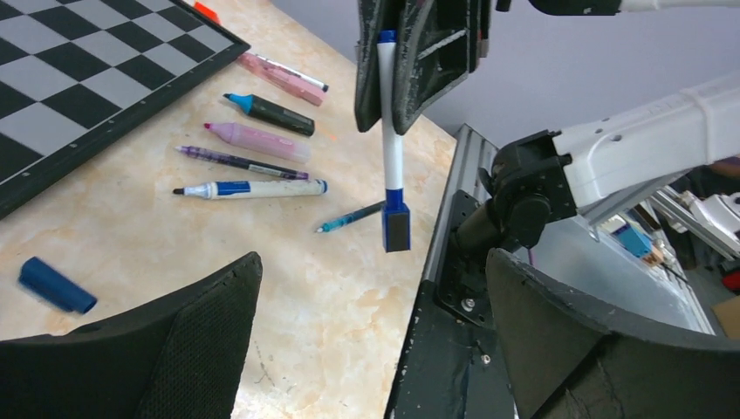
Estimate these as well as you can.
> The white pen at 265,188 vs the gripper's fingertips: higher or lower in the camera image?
Higher
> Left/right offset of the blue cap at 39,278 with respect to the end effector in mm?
188 mm to the left
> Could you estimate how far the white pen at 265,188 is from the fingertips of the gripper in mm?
About 210 mm
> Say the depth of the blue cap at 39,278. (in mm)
About 209 mm
